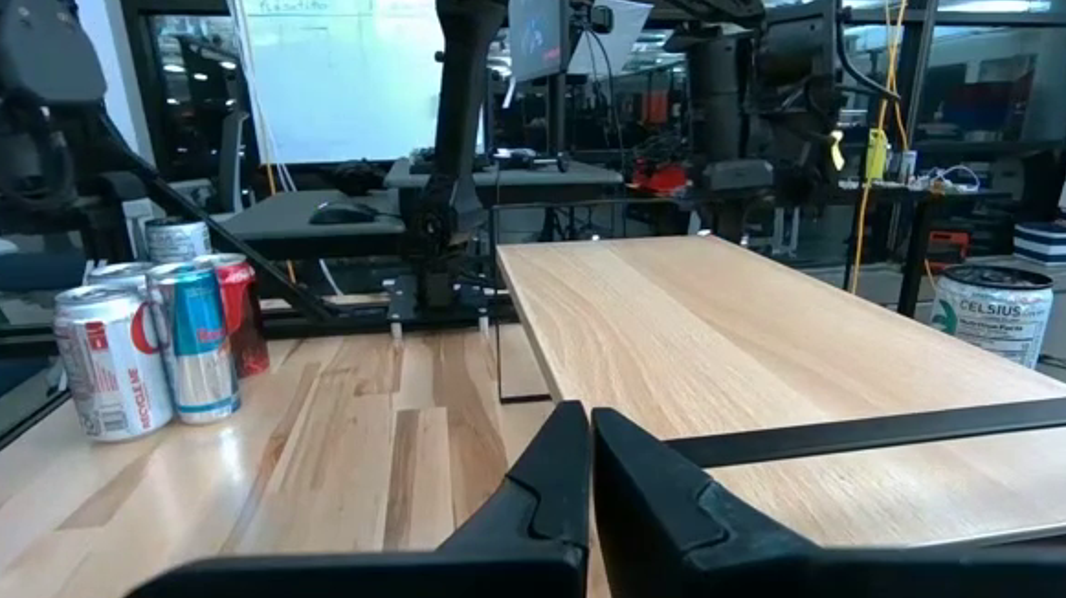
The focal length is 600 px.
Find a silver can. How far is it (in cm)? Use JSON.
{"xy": [112, 360], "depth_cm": 46.2}
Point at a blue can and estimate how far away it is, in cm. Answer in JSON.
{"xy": [180, 285], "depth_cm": 49.3}
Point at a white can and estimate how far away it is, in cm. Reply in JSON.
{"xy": [993, 303], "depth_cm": 33.9}
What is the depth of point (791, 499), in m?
0.168
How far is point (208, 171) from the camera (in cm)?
341.7
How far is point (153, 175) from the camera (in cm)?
65.0
